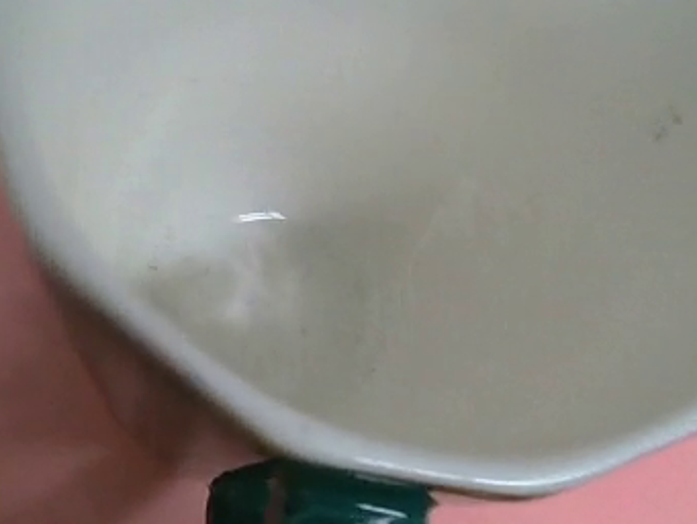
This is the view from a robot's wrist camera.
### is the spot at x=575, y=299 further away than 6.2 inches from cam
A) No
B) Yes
A

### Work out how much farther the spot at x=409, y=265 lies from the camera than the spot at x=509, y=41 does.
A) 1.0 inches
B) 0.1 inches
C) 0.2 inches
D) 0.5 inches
A

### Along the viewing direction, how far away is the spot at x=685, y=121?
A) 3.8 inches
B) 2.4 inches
A

